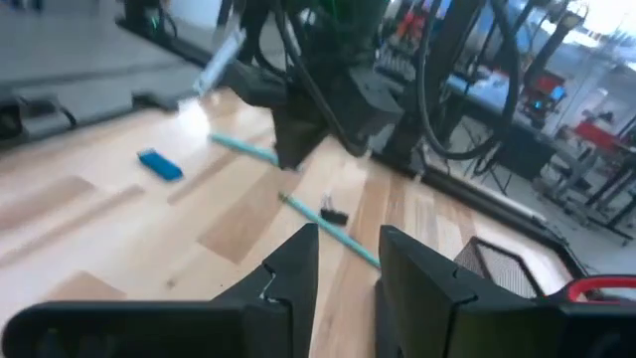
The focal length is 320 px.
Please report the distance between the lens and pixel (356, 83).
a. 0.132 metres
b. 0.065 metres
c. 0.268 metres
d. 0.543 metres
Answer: c
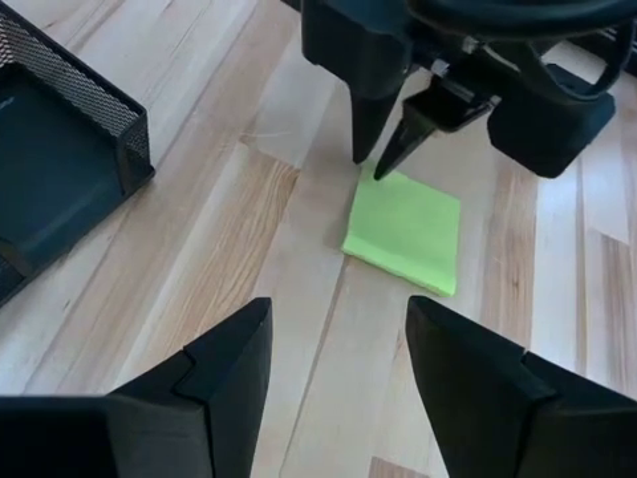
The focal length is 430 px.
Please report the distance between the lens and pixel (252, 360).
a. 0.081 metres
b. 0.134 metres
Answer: a
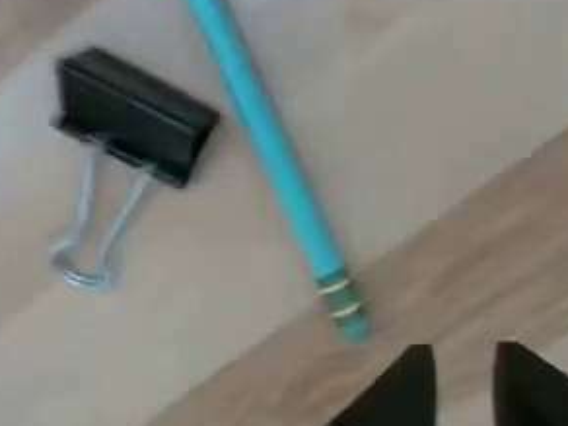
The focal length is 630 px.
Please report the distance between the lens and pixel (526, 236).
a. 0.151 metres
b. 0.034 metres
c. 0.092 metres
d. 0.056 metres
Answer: a
